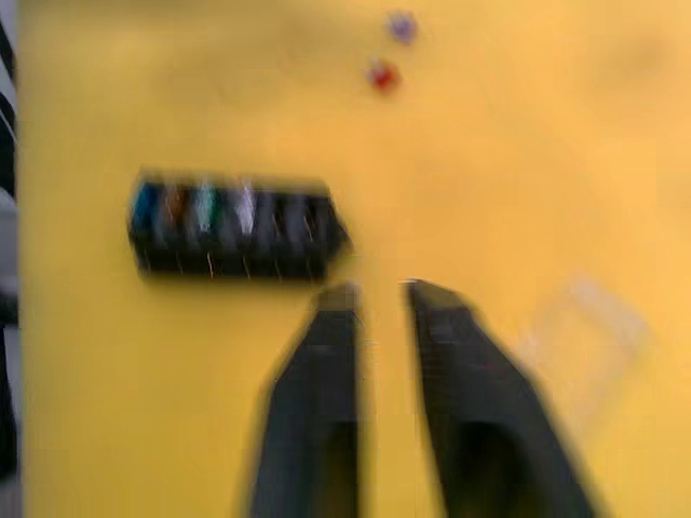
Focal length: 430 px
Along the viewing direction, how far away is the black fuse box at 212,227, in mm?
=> 196 millimetres.
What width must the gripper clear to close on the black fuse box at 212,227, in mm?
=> 46 millimetres.
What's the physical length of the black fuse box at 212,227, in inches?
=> 3.9 inches.
